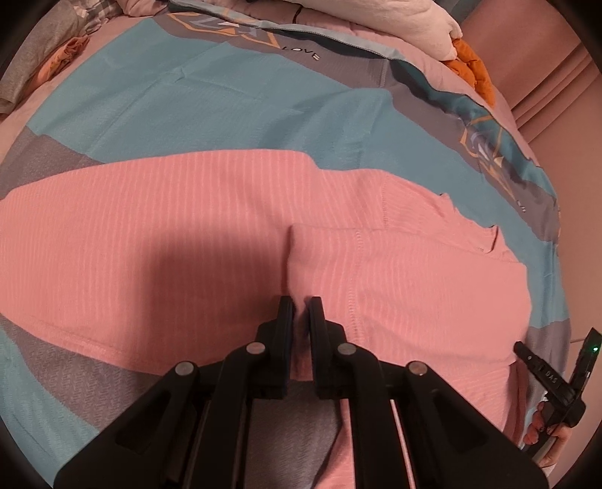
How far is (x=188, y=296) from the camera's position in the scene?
0.376 ft

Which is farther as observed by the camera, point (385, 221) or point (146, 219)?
point (385, 221)

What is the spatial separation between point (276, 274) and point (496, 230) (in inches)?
12.99

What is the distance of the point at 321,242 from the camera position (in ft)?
0.460

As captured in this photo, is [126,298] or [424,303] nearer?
[126,298]

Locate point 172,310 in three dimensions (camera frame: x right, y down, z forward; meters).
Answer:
(-0.071, 0.035, 0.110)

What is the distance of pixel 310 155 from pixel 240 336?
0.458 ft

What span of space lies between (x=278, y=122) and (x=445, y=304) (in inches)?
8.50

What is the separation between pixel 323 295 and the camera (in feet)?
0.435

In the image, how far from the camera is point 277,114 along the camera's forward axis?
18.7cm

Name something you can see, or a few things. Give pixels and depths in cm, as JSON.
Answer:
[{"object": "striped duvet cover", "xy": [226, 98], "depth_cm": 17.8}]

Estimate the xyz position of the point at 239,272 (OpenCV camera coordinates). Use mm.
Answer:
(-34, 14, 125)

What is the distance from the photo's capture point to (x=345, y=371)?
0.230 ft

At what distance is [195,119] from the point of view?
0.158 meters

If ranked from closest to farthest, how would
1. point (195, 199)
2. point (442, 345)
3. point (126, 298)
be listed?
point (126, 298) < point (195, 199) < point (442, 345)

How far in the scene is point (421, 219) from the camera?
7.64 inches

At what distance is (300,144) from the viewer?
171mm

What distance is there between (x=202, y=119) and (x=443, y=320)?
0.266 m
